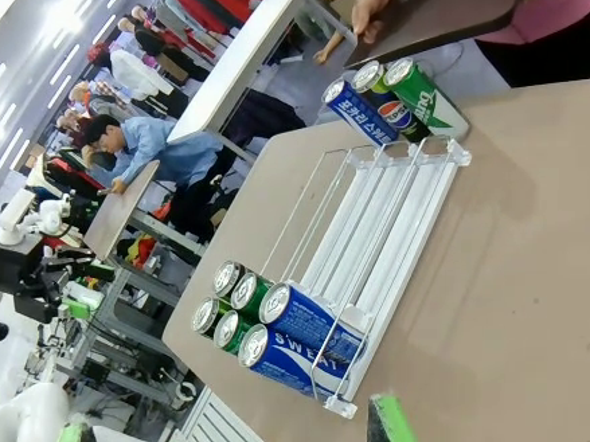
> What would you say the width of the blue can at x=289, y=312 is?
5 cm
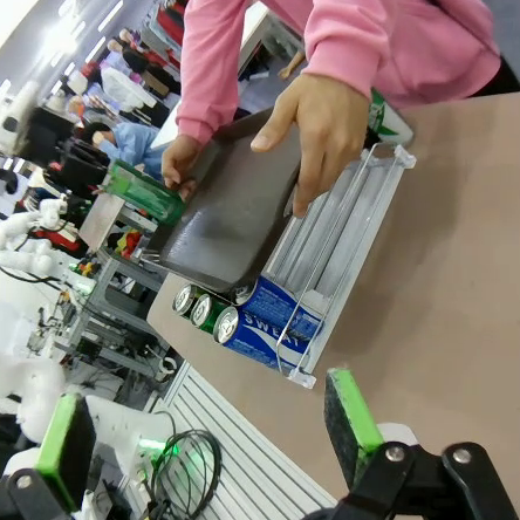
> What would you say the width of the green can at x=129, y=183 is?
5 cm
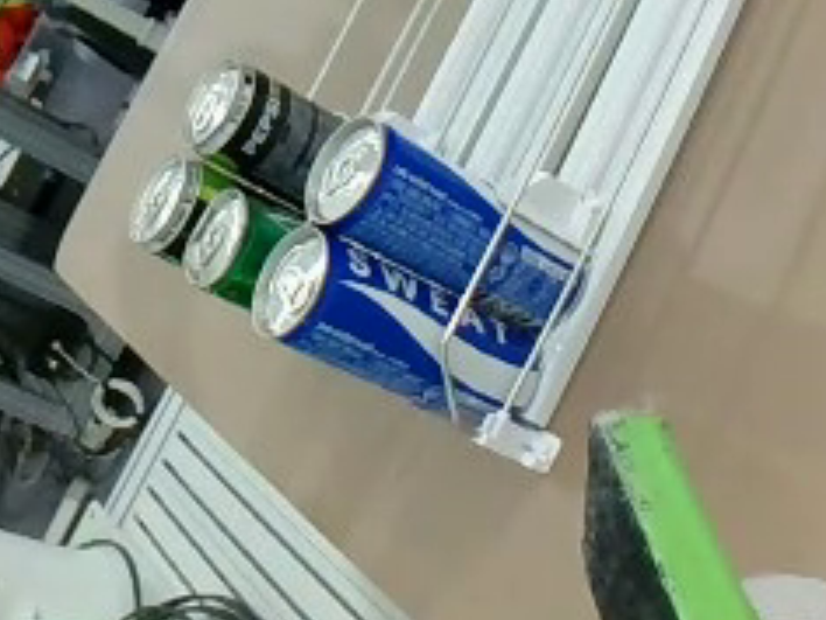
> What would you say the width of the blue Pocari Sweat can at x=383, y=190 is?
5 cm
